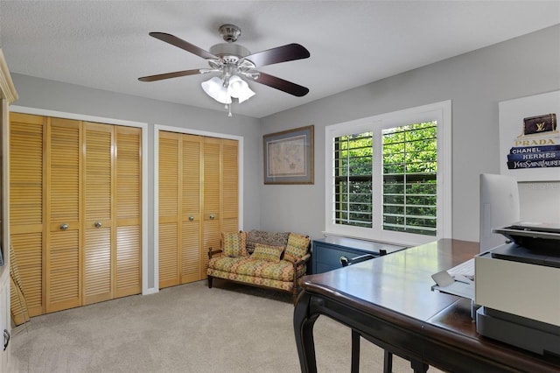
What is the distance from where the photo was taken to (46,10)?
6.21 ft

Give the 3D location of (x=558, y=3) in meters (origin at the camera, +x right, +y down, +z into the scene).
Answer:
(1.75, -1.15, 1.81)

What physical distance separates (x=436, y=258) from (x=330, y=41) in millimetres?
1762

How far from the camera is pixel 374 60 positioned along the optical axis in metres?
2.63

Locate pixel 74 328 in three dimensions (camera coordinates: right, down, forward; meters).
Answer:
(-1.97, 1.36, 2.77)

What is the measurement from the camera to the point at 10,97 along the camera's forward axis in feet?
6.83

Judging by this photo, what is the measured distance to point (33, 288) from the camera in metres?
3.03

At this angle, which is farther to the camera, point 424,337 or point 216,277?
point 216,277

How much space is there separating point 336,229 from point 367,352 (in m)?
1.51

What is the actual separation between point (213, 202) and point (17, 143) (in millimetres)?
2297

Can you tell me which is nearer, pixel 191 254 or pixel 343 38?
pixel 343 38

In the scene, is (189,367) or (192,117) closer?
(189,367)

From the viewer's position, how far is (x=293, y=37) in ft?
7.29

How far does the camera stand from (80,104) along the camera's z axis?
328cm

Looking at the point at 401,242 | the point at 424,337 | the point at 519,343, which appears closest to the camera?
the point at 519,343

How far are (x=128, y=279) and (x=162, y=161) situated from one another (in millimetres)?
1553

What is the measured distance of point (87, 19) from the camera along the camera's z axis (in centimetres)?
199

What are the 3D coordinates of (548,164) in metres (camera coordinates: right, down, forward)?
(1.91, -0.16, 2.06)

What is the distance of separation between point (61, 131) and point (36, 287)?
1683 millimetres

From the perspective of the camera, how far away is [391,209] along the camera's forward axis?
3055 millimetres

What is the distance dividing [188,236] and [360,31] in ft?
10.8

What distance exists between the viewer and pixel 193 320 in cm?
293

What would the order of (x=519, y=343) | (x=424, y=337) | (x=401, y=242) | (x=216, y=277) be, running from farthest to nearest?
(x=216, y=277)
(x=401, y=242)
(x=424, y=337)
(x=519, y=343)
